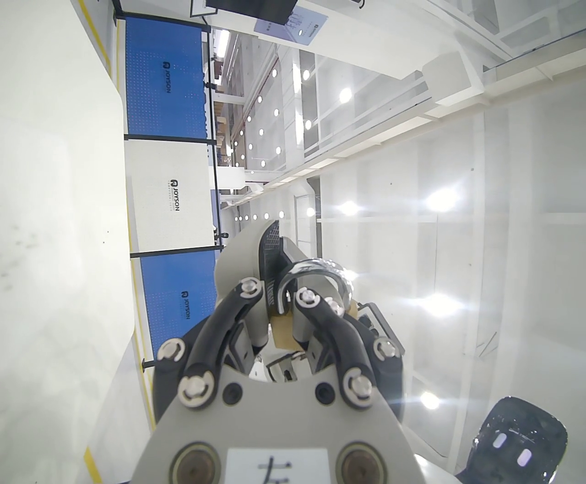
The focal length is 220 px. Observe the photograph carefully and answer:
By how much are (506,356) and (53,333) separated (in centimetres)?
580.3

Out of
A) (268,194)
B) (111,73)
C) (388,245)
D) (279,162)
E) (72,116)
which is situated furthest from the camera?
(268,194)

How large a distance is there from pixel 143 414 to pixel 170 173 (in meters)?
3.047

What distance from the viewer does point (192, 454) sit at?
0.048m

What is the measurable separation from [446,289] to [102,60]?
6114 mm

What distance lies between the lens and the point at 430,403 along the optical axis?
4.532 meters

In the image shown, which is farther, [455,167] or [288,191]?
[288,191]

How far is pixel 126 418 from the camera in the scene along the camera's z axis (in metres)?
2.065

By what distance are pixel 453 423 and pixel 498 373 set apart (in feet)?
5.122

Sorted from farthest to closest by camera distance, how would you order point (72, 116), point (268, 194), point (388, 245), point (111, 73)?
point (268, 194), point (388, 245), point (111, 73), point (72, 116)

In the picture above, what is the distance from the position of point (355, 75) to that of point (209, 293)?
5.414 metres

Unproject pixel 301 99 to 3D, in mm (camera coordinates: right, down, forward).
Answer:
(463, -4029, 6096)

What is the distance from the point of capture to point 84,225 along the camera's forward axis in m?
0.310

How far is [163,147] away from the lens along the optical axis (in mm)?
2583

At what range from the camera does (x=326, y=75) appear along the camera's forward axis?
17.744 feet

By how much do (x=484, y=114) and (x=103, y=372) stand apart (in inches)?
225.39

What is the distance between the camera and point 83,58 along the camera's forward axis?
0.937 ft

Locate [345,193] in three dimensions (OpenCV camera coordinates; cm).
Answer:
(159.8, -127.0, 574.3)

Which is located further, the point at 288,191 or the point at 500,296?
the point at 288,191

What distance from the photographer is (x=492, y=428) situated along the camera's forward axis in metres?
0.435

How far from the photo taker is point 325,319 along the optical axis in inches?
3.25

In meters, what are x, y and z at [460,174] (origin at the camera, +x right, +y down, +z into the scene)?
(3.327, -1.266, 3.979)

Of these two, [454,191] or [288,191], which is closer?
[454,191]
